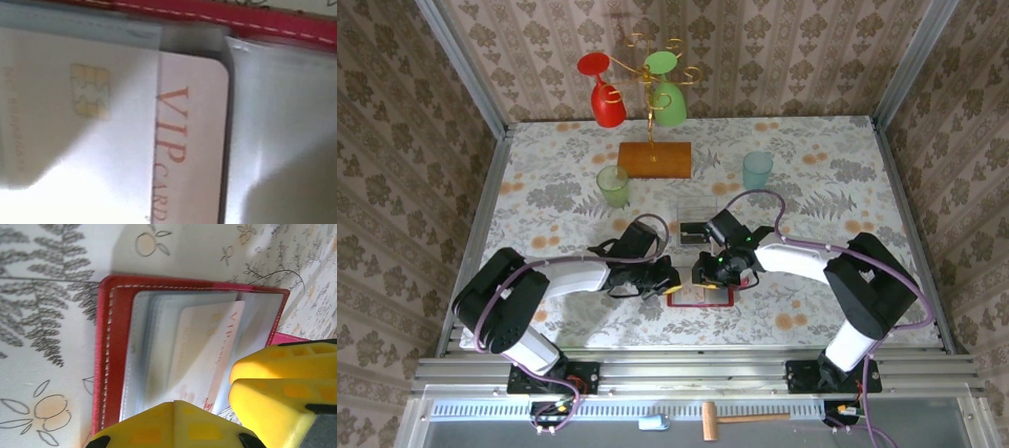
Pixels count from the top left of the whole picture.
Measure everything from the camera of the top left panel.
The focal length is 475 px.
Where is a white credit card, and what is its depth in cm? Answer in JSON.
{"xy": [188, 160], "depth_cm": 9.4}
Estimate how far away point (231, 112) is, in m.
0.09
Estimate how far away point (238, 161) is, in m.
0.09
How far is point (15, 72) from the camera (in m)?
0.11
